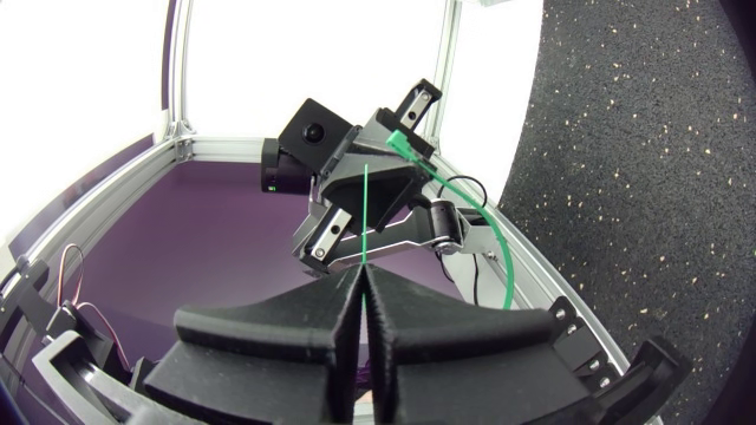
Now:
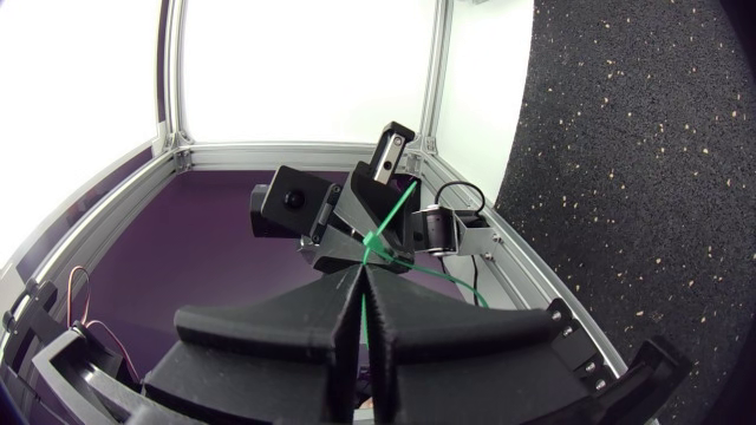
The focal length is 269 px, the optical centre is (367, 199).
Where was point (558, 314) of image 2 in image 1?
[562, 312]
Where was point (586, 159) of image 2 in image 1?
[591, 159]
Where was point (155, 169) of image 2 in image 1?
[155, 156]
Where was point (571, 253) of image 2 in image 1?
[574, 251]
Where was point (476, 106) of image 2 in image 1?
[481, 107]
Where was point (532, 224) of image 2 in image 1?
[536, 224]
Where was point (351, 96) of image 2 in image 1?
[356, 92]
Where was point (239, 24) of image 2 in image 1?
[247, 15]
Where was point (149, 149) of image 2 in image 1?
[150, 136]
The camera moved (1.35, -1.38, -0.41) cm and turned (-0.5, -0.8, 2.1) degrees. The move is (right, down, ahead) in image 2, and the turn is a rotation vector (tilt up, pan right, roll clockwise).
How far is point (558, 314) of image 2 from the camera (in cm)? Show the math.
Same point in image 1: (562, 312)
Lens distortion: too large to triangulate
Estimated depth ≈ 25.2 cm
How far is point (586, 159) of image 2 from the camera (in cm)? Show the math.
Same point in image 1: (591, 159)
Lens distortion: too large to triangulate
Estimated depth ≈ 25.3 cm
